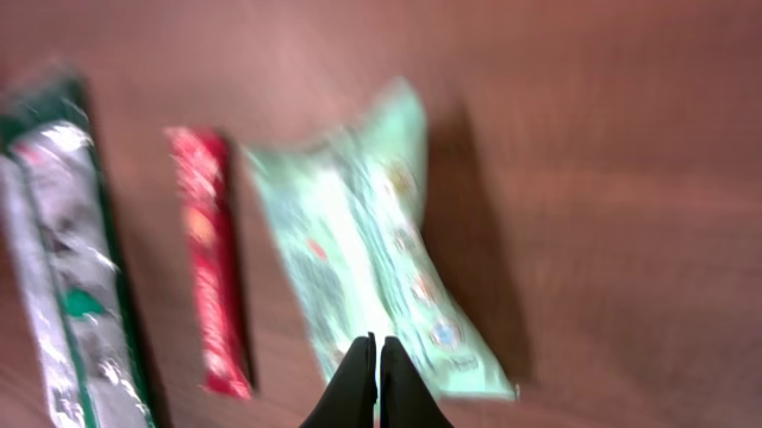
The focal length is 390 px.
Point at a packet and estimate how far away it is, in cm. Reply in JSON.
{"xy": [199, 148], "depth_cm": 20.6}
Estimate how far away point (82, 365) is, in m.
0.291
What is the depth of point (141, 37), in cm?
22.8
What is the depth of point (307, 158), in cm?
18.0
